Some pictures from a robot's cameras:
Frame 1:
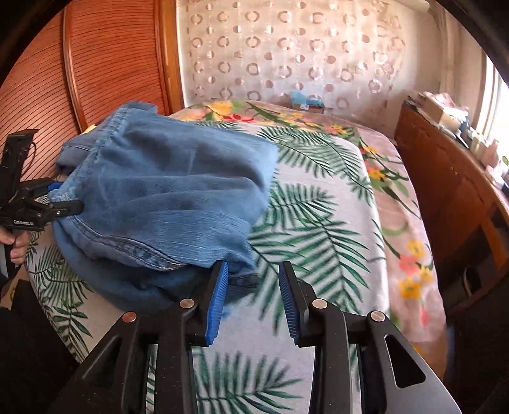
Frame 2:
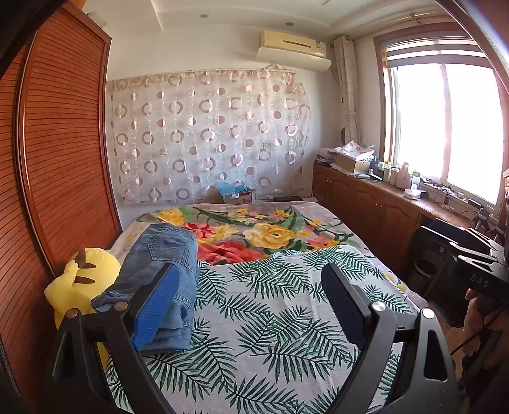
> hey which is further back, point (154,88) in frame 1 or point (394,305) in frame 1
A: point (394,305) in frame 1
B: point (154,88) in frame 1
B: point (154,88) in frame 1
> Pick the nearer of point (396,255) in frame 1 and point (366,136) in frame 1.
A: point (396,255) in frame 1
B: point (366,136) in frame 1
A: point (396,255) in frame 1
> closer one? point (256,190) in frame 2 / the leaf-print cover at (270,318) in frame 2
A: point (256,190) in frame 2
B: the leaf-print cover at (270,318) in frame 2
B: the leaf-print cover at (270,318) in frame 2
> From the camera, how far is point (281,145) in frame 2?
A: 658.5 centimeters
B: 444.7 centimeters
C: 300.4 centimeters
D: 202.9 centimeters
D: 202.9 centimeters
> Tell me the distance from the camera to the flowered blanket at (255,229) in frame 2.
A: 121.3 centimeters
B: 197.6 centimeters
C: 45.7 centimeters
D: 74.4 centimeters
A: 121.3 centimeters
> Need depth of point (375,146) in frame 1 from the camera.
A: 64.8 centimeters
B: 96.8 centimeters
B: 96.8 centimeters
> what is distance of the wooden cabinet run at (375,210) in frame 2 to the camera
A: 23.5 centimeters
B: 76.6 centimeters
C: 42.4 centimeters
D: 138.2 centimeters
D: 138.2 centimeters
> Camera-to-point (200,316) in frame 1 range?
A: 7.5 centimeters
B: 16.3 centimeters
A: 7.5 centimeters
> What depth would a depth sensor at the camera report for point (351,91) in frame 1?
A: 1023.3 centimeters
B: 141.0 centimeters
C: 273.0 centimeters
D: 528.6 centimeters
B: 141.0 centimeters
